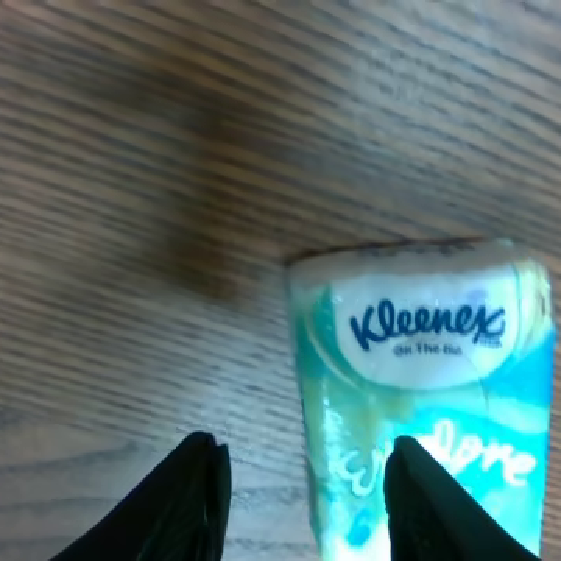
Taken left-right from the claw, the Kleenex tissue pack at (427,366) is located 2.6 cm right.
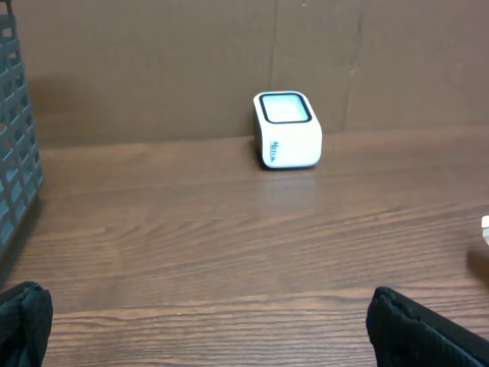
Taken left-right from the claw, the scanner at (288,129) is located 11.9 cm right.
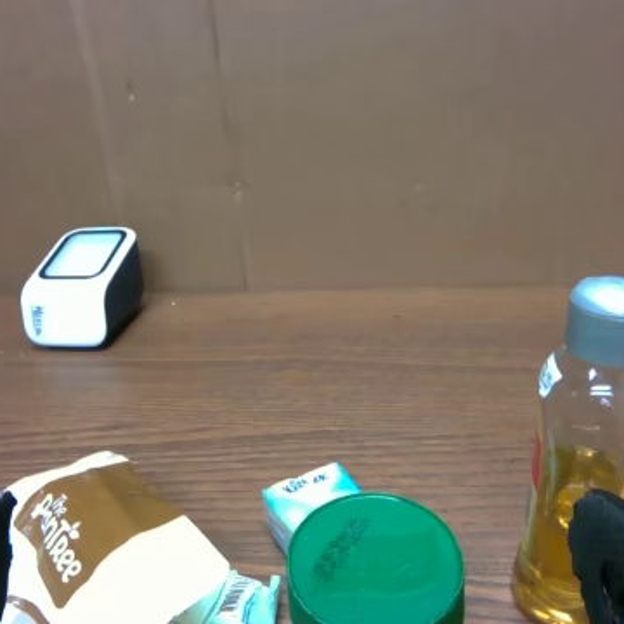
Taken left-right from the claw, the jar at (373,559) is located 2.6 cm right.
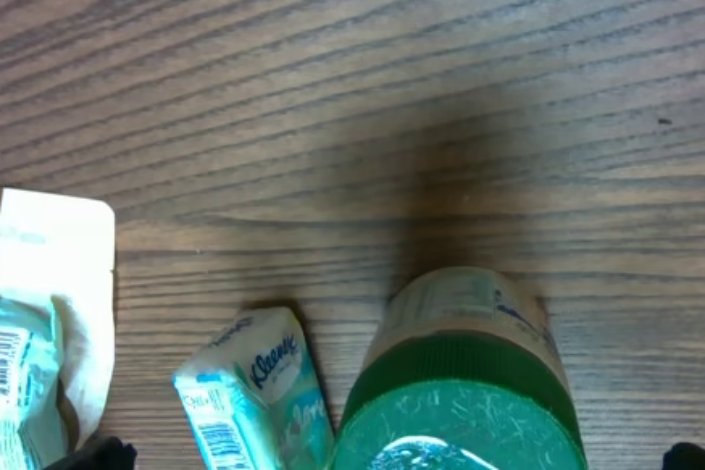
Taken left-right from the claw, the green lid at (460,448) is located 1.2 cm right.
